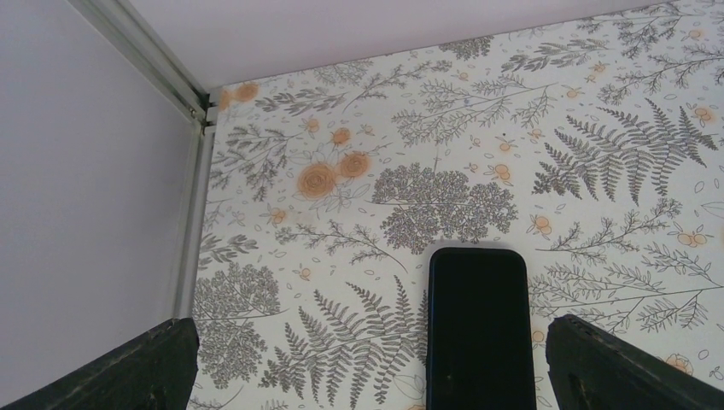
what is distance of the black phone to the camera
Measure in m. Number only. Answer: 0.279
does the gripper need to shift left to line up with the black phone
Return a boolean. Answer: False
